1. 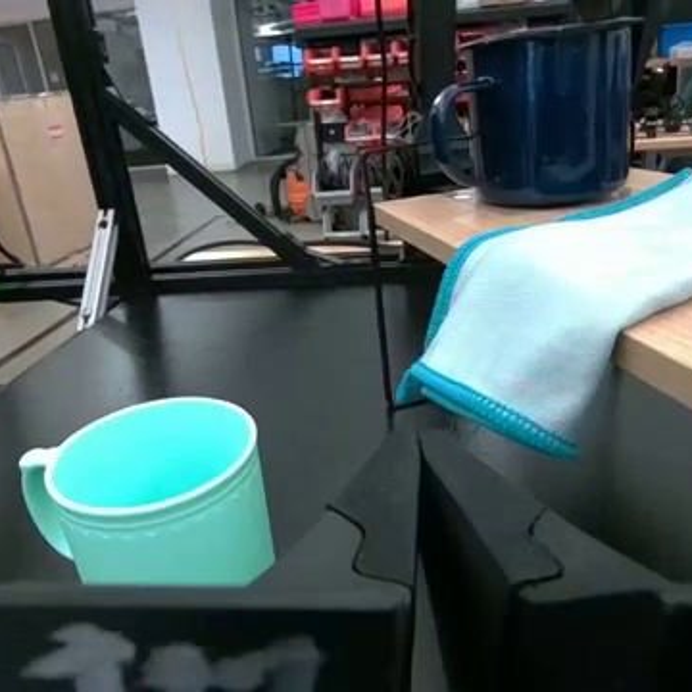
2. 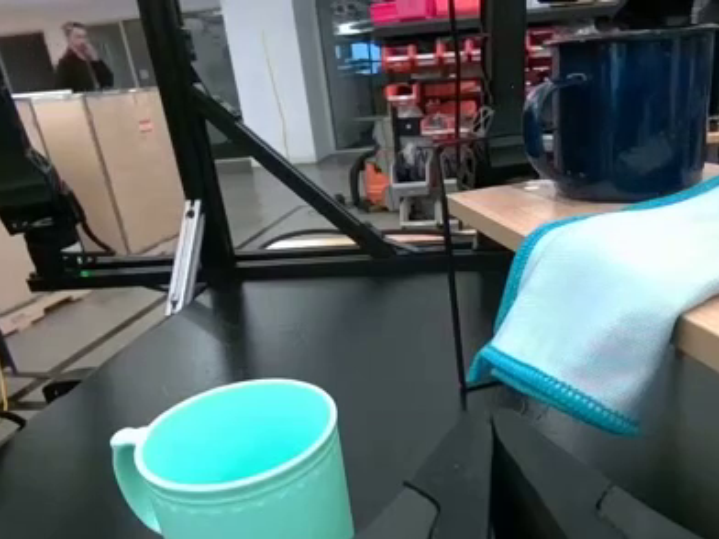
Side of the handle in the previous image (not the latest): right.
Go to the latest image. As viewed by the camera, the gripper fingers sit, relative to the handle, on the right.
